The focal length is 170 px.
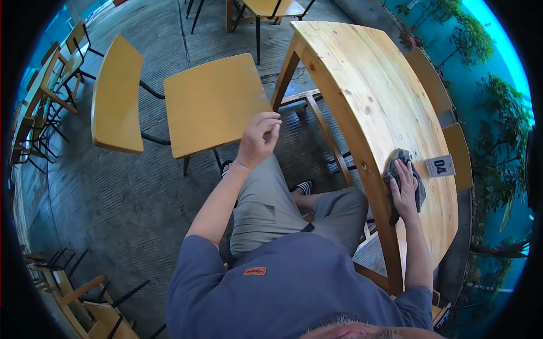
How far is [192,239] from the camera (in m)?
0.34

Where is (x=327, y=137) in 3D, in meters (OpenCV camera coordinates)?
(0.337, -0.199, 1.069)

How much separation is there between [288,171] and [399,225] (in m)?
0.78

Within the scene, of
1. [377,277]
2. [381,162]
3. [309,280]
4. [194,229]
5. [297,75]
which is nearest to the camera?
[309,280]

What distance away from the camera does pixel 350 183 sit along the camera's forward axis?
3.414 ft

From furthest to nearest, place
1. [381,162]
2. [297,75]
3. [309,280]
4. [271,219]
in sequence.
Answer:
1. [297,75]
2. [271,219]
3. [381,162]
4. [309,280]

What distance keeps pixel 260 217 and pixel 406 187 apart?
427 mm

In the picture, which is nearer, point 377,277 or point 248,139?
point 248,139

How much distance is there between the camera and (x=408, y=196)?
360 mm

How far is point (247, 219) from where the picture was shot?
498 mm

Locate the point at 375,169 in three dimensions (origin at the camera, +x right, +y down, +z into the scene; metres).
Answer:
(0.281, 0.002, 0.432)

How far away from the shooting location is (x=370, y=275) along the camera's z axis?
0.69 metres

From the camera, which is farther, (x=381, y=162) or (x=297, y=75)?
(x=297, y=75)

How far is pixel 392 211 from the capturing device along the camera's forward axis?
1.299 feet

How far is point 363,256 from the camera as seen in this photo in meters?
1.14

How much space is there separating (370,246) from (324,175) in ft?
2.42

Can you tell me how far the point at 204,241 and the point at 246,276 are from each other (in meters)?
0.15

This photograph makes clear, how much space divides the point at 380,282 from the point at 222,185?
825mm

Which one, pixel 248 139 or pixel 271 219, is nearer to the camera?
pixel 248 139

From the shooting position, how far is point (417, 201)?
38.2cm

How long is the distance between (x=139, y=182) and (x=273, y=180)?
0.98 m

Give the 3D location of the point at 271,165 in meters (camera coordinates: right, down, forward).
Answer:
(-0.013, -0.010, 0.582)

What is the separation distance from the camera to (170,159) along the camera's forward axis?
0.97 m
